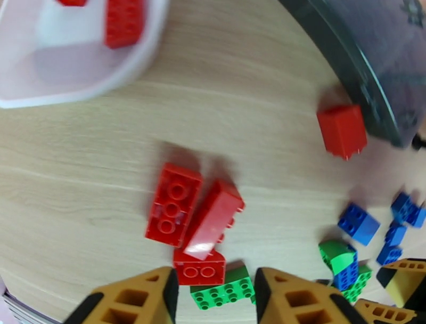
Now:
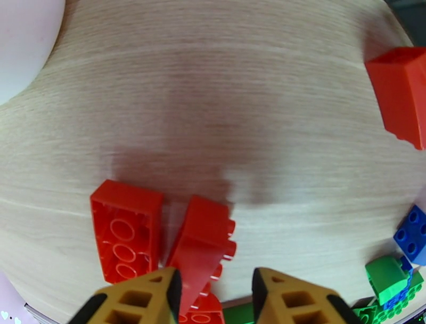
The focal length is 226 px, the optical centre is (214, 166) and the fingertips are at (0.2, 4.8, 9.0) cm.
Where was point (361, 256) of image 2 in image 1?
[315, 235]
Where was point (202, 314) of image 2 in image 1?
[209, 265]
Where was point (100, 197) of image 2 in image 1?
[169, 168]
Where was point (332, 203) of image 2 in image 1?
[293, 191]
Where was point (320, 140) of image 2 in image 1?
[288, 153]
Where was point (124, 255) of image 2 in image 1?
[170, 213]
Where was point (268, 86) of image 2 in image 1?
[264, 122]
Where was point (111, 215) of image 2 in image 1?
[171, 181]
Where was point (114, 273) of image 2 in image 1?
[155, 229]
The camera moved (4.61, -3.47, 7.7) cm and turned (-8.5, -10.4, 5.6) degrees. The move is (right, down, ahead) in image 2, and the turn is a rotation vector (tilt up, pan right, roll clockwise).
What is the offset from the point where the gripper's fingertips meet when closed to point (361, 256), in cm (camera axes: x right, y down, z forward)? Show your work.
Same point in image 1: (315, 235)
Lens distortion: too large to triangulate
Estimated depth ≈ 12.7 cm
Right of the camera ≈ 10.9 cm
Down from the camera ≈ 6.6 cm
From the fingertips = (right, down, depth) − fingertips = (10.9, 6.6, 12.7) − (0.2, 4.8, 9.0) = (10.7, 1.8, 3.7) cm
Between the fingers? no
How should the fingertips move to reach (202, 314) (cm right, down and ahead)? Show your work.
Same point in image 1: (209, 265)
Lens distortion: too large to triangulate
Estimated depth ≈ 12.2 cm
Right of the camera ≈ -0.8 cm
Down from the camera ≈ 9.6 cm
From the fingertips = (right, down, depth) − fingertips = (-0.8, 9.6, 12.2) − (0.2, 4.8, 9.0) = (-1.0, 4.8, 3.2) cm
Between the fingers? no
